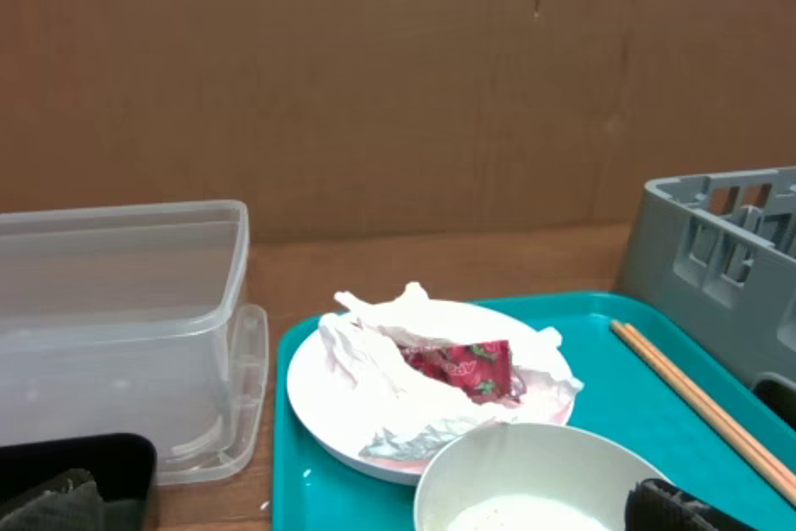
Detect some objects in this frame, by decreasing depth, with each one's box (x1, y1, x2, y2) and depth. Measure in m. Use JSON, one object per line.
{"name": "white plate", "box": [287, 299, 573, 485], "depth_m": 0.354}
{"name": "red wrapper", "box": [399, 340, 514, 402], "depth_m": 0.306}
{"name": "crumpled white paper", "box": [319, 282, 583, 462], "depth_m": 0.301}

